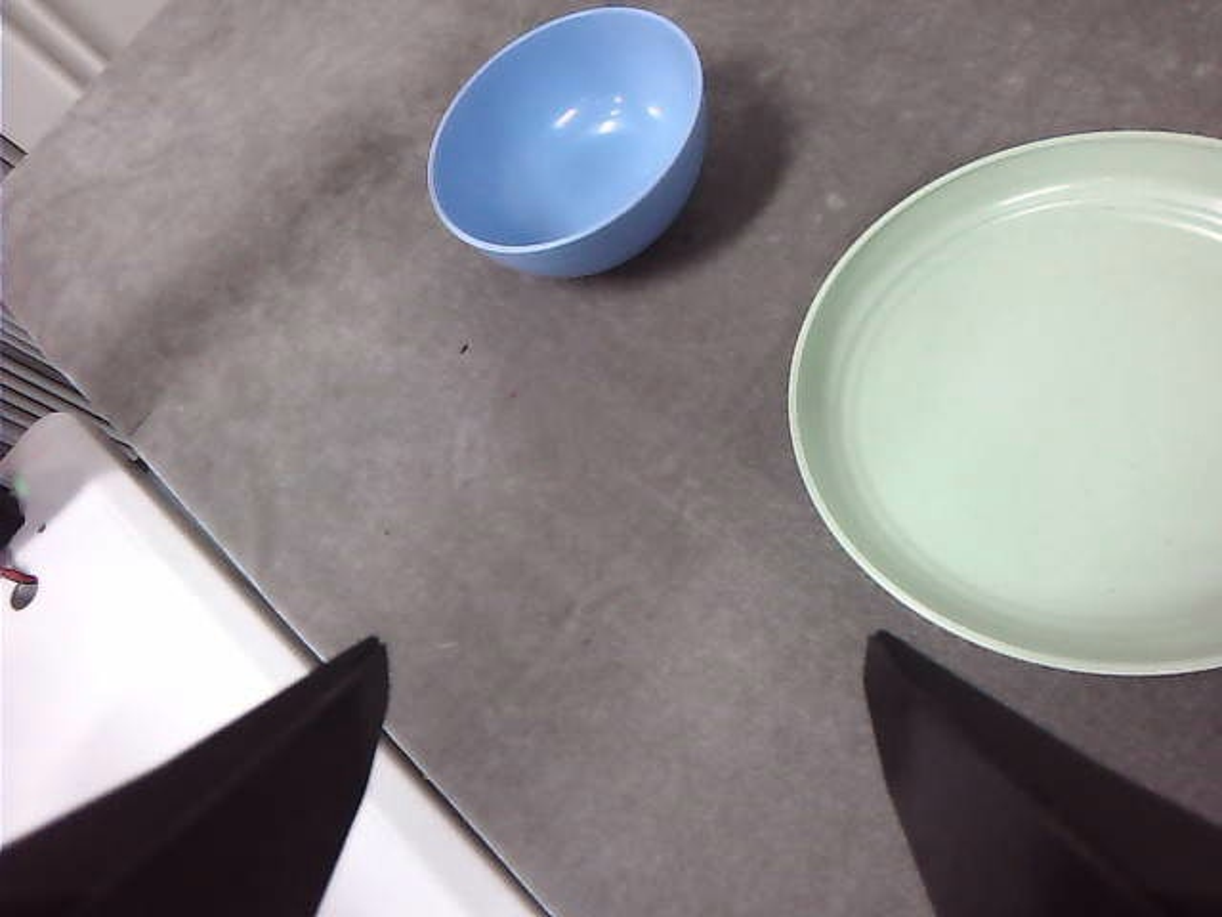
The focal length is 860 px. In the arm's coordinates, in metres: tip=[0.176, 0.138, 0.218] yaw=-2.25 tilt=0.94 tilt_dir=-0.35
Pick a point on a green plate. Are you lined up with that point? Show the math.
Green plate: pixel (1030, 398)
Spot straight below the gripper: (862, 817)
Offset right in the picture ≈ 0.078 m
Offset up in the picture ≈ 0.139 m
Picture right, in the arm's axes = (cos(yaw), sin(yaw)) = (cos(-2.25), sin(-2.25)) = (-0.628, -0.778)
Picture up, in the arm's axes = (-sin(yaw), cos(yaw)) = (0.778, -0.628)
Move = offset right × picture right + offset up × picture up = 0.078 × (-0.628, -0.778) + 0.139 × (0.778, -0.628) = (0.059, -0.148) m
New position = tip + move = (0.176, 0.138) + (0.059, -0.148) = (0.235, -0.010) m
Length of the move = √(0.059² + (-0.148)²) = 0.159 m
Lined up (within 0.02 m)? 0.159 ≥ 0.02, so no
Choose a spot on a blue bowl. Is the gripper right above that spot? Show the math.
Blue bowl: pixel (569, 138)
Spot straight below the gripper: (862, 817)
Offset right in the picture ≈ -0.108 m
Offset up in the picture ≈ 0.332 m
Picture right, in the arm's axes = (cos(yaw), sin(yaw)) = (cos(-2.25), sin(-2.25)) = (-0.628, -0.778)
Picture up, in the arm's axes = (-sin(yaw), cos(yaw)) = (0.778, -0.628)
Move = offset right × picture right + offset up × picture up = -0.108 × (-0.628, -0.778) + 0.332 × (0.778, -0.628) = (0.326, -0.124) m
New position = tip + move = (0.176, 0.138) + (0.326, -0.124) = (0.502, 0.014) m
Length of the move = √(0.326² + (-0.124)²) = 0.349 m
Lined up (within 0.02 m)? 0.349 ≥ 0.02, so no
